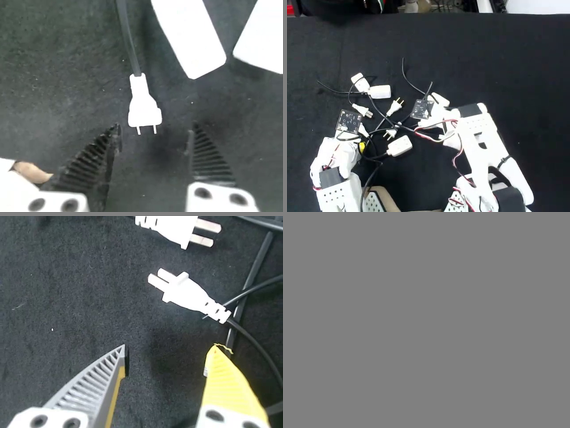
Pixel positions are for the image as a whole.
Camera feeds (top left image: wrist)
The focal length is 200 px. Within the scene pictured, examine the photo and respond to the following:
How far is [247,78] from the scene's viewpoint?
0.147 metres

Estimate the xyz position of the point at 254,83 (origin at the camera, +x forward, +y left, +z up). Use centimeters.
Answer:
(14.9, -8.5, 1.5)

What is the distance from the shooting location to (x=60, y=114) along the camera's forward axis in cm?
15.6

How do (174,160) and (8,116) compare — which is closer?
(8,116)

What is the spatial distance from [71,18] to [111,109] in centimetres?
6.8

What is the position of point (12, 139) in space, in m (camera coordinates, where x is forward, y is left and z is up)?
(0.166, 0.104, -0.030)

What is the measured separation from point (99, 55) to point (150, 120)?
57 mm

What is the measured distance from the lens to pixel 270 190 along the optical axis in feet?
0.656

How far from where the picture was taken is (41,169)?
180 millimetres

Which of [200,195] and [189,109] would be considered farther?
[189,109]

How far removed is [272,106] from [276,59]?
5.2cm

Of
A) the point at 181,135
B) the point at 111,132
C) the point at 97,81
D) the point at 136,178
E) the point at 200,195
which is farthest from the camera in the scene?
the point at 136,178

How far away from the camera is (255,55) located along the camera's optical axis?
127 millimetres

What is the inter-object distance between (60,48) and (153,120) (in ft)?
0.261

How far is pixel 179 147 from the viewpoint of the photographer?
0.568 ft

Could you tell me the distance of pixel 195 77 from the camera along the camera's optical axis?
0.115 m

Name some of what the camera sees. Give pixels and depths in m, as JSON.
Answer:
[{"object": "small white plug", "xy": [144, 109], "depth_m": 0.134}]

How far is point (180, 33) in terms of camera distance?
105 millimetres
